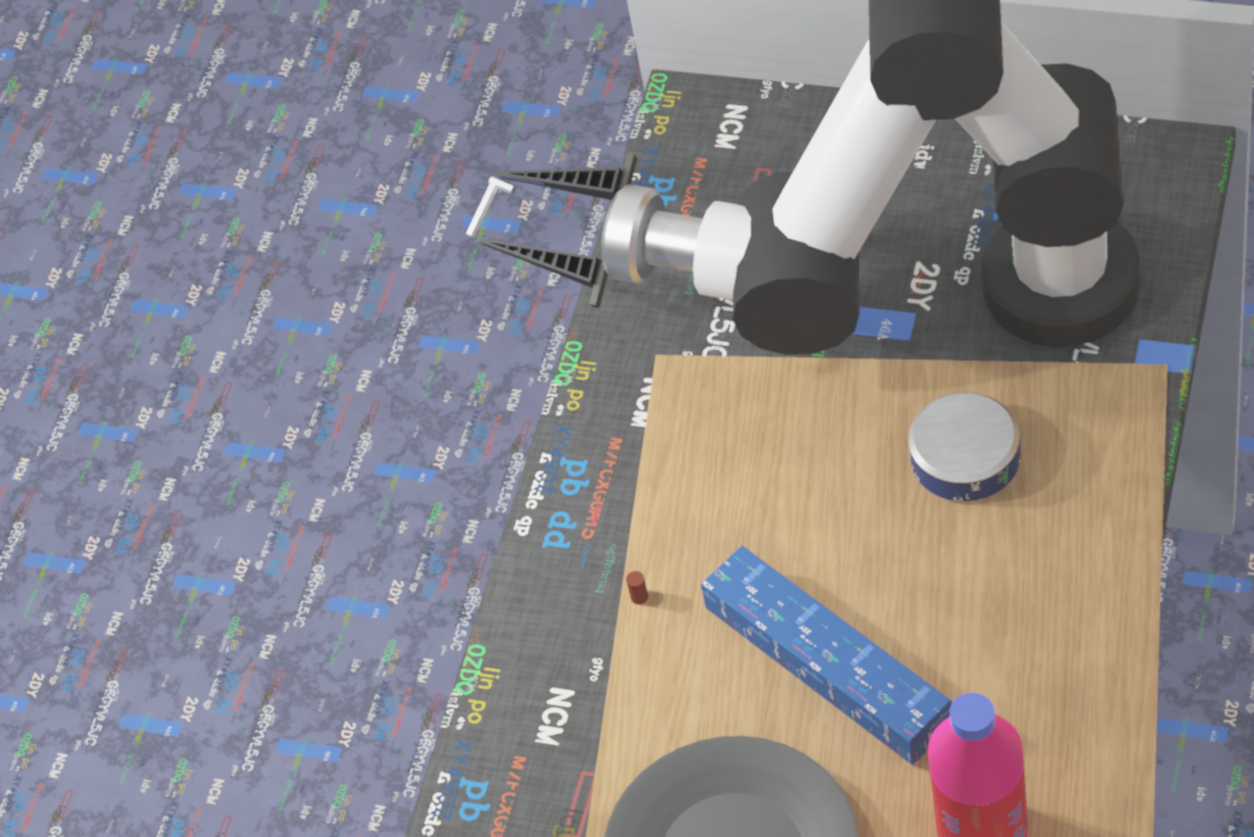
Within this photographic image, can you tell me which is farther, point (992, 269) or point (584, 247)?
point (584, 247)

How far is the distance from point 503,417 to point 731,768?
1.051m

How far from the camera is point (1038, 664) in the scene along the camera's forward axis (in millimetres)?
2332

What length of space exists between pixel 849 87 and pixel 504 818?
594mm

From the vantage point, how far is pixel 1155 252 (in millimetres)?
2544

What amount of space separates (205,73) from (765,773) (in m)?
1.614

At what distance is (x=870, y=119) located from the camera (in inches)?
90.44

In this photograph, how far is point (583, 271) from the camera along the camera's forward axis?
8.011 ft

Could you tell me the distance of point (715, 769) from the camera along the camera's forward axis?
230.3 centimetres

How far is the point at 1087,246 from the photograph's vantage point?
2445mm

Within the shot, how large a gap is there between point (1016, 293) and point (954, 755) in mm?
495

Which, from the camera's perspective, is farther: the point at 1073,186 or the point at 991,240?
the point at 991,240

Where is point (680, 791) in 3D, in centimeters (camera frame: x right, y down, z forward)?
(3.9, 27.2, 229.9)

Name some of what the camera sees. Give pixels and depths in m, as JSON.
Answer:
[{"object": "bottle", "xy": [978, 772], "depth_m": 2.132}, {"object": "cap", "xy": [637, 587], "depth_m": 2.390}]

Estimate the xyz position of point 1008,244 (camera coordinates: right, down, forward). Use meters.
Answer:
(0.306, -0.139, 2.524)

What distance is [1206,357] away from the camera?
2873 millimetres

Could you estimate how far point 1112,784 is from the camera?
7.433ft

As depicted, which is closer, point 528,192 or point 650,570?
point 650,570
